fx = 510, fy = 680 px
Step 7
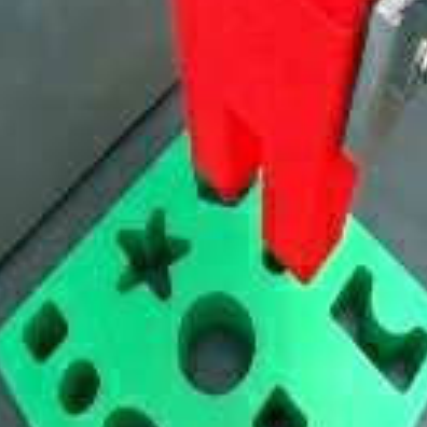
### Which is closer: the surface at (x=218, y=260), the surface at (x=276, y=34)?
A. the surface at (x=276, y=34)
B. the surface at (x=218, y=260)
A. the surface at (x=276, y=34)

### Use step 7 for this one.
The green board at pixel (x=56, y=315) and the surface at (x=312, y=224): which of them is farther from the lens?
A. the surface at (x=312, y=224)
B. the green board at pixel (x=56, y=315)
B. the green board at pixel (x=56, y=315)

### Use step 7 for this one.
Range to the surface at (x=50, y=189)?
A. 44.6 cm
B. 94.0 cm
A. 44.6 cm

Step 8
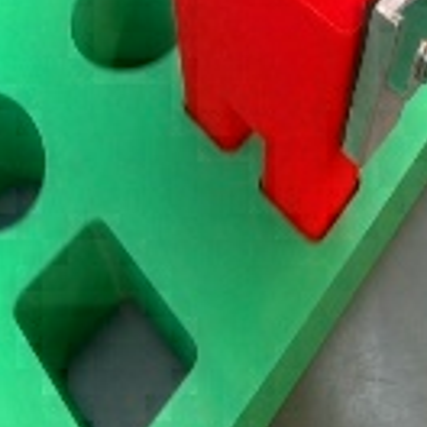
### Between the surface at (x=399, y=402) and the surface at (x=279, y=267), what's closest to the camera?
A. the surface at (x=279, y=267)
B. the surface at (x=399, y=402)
A. the surface at (x=279, y=267)

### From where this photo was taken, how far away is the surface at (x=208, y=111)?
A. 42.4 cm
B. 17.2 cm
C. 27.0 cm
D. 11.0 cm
B. 17.2 cm

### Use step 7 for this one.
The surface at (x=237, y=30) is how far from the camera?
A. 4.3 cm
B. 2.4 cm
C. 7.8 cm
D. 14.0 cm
D. 14.0 cm

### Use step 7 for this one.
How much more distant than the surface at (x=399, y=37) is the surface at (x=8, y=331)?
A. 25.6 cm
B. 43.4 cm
A. 25.6 cm

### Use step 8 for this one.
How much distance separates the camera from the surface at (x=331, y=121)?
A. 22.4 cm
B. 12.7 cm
B. 12.7 cm

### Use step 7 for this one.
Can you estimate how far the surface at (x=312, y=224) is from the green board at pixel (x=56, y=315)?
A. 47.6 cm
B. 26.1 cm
B. 26.1 cm

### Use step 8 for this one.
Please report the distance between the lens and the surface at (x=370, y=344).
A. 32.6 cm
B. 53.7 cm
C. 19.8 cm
C. 19.8 cm

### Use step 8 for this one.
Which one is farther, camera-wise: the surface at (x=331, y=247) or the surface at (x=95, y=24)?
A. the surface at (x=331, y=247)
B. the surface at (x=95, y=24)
B. the surface at (x=95, y=24)

